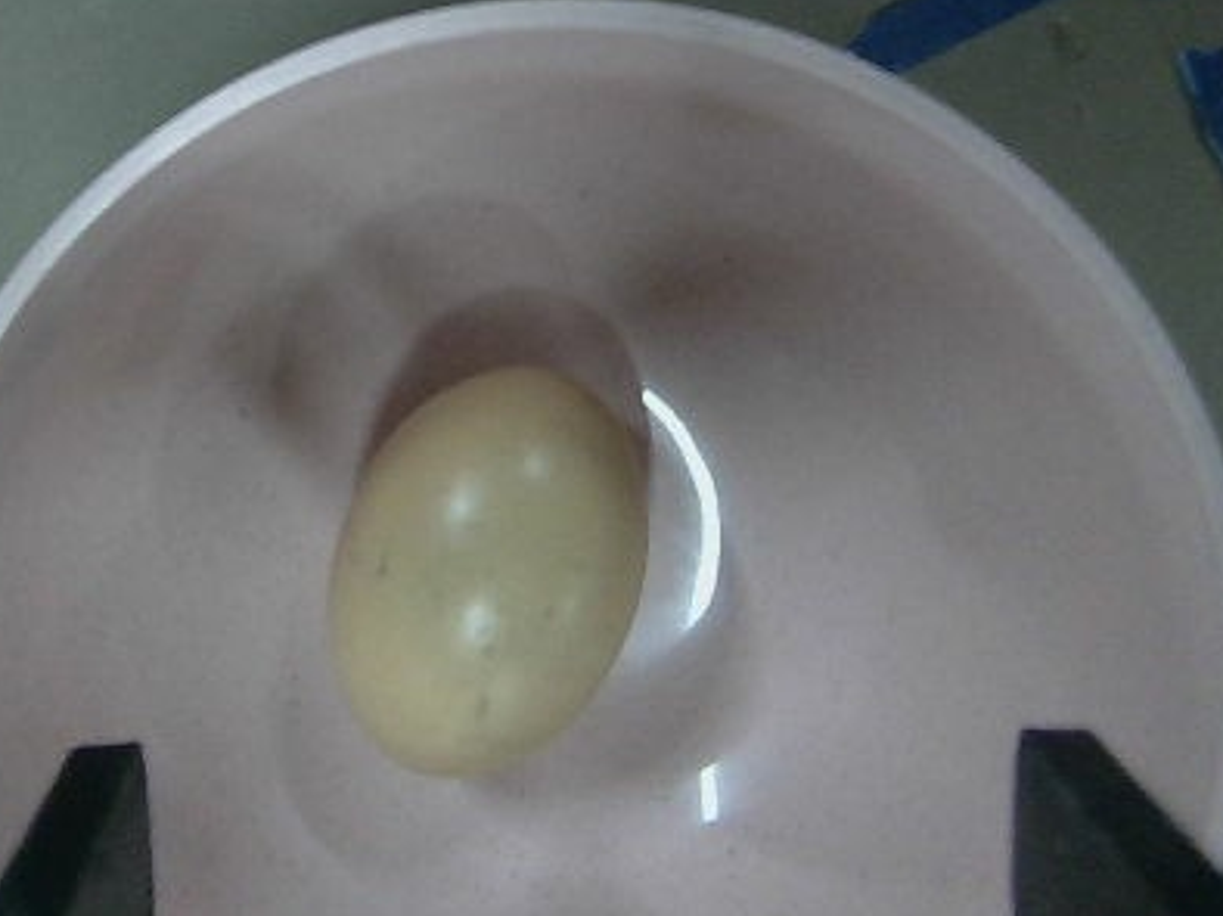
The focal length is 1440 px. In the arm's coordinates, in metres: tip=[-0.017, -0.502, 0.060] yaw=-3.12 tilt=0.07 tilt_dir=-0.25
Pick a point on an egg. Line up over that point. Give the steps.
Egg: at (495, 538)
Spot straight below the gripper: (567, 688)
Error right in the picture ≈ -0.010 m
Error up in the picture ≈ 0.020 m
Picture right, in the arm's axes = (cos(yaw), sin(yaw)) = (cos(-3.12), sin(-3.12)) = (-1.000, -0.022)
Picture up, in the arm's axes = (-sin(yaw), cos(yaw)) = (0.022, -1.000)
Move = error right · picture right + error up · picture up = -0.010 · (-1.000, -0.022) + 0.020 · (0.022, -1.000) = (0.010, -0.020) m
Goal = tip + move = (-0.017, -0.502) + (0.010, -0.020) = (-0.007, -0.522) m
Distance to move = √(0.010² + (-0.020)²) = 0.022 m
Lined up before moving (within 0.02 m)? 0.022 ≥ 0.02, so no
